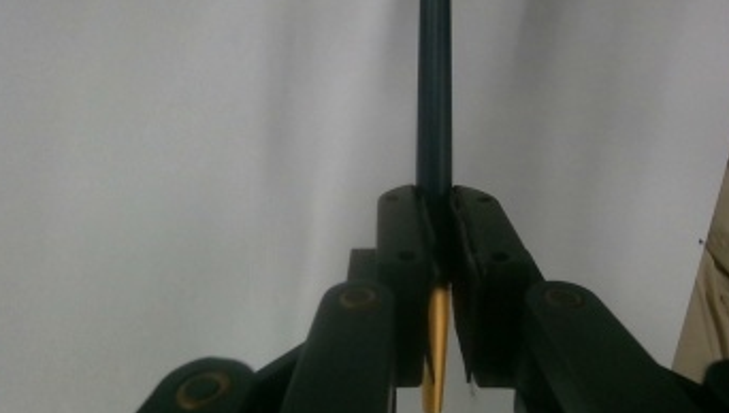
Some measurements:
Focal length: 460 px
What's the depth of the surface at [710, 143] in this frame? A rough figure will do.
Somewhere near 7 inches.
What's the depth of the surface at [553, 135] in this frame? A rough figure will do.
Somewhere near 6 inches.
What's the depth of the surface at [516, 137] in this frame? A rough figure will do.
Somewhere near 6 inches.
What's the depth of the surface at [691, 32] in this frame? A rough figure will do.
Somewhere near 7 inches.
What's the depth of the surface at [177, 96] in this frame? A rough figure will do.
Somewhere near 6 inches.
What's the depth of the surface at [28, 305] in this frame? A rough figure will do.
Somewhere near 6 inches.
